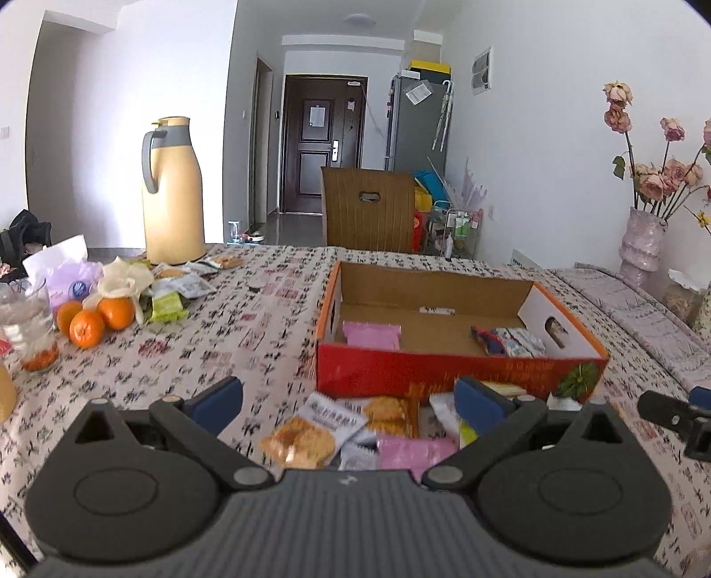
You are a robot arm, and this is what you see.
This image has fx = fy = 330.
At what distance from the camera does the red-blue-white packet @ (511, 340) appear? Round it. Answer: roughly 15 in
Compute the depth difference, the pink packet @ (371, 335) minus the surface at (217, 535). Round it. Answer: roughly 14 in
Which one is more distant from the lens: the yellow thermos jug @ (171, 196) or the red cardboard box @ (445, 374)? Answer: the yellow thermos jug
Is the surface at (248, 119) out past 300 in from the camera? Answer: nope
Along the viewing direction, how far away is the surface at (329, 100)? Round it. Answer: roughly 164 in
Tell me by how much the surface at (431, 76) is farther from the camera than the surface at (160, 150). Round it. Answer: roughly 83 in
